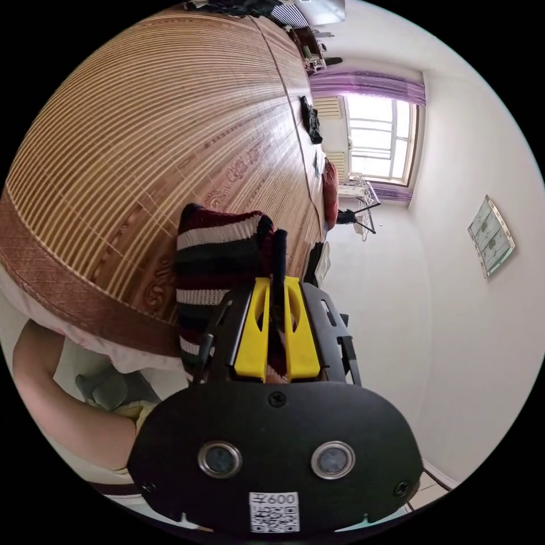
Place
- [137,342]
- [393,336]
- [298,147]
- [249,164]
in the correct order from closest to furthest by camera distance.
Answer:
[137,342] < [249,164] < [298,147] < [393,336]

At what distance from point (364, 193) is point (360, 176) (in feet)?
3.77

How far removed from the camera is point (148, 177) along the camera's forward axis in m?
0.22

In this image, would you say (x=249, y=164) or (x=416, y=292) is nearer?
(x=249, y=164)

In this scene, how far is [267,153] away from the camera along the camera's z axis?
0.59 meters

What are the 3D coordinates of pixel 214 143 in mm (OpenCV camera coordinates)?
(-167, -374, 338)

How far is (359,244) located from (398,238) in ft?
4.26

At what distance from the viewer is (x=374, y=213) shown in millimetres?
4547

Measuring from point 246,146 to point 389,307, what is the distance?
411.5 centimetres

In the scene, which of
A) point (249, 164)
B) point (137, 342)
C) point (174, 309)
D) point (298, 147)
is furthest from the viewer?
point (298, 147)

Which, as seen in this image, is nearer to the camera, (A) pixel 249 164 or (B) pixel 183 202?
(B) pixel 183 202

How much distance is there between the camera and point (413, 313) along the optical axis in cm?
289.2

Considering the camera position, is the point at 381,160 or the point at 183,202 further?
the point at 381,160

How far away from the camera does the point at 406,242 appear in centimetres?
371.3

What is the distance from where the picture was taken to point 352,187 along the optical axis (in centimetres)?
369.7

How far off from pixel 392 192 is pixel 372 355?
5130 millimetres

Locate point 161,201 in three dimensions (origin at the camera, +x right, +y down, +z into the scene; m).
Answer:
(-0.233, -0.158, 0.261)

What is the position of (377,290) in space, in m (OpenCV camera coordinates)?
(2.571, 0.330, 3.468)

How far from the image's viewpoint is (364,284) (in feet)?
12.05

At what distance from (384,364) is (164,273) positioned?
156.69 inches

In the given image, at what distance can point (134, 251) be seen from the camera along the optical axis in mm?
230

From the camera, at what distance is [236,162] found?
438 mm

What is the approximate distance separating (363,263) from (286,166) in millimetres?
3922
